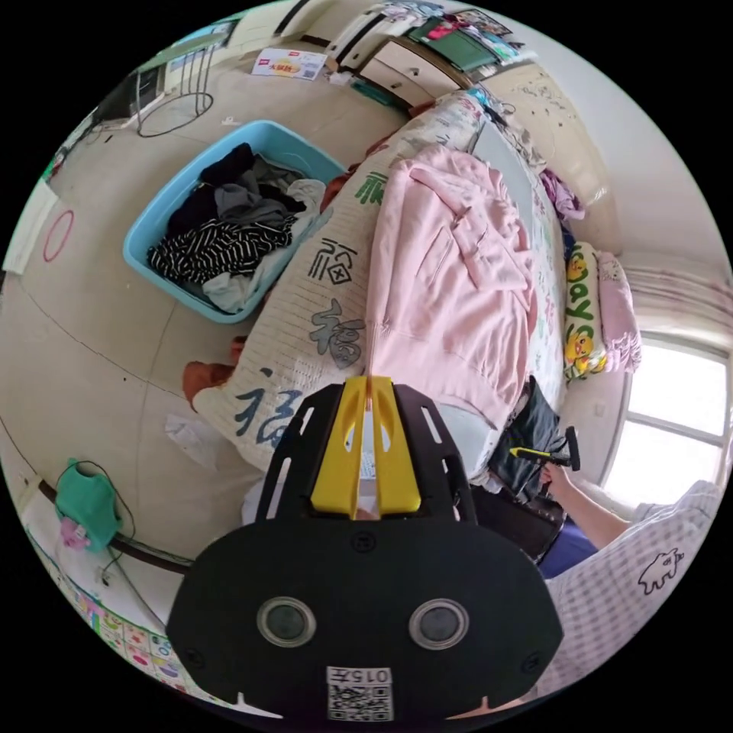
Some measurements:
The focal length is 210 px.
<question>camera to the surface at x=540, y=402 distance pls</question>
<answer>0.67 m</answer>
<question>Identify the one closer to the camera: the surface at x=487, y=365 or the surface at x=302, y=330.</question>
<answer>The surface at x=302, y=330</answer>
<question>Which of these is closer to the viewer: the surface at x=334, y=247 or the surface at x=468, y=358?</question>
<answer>The surface at x=334, y=247</answer>
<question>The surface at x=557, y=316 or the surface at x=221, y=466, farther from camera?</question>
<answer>The surface at x=557, y=316</answer>
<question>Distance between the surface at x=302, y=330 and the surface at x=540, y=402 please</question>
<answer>0.87 m</answer>
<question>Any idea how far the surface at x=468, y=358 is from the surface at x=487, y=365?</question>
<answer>0.09 m</answer>
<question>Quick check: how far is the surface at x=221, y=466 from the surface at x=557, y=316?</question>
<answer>1.86 m</answer>
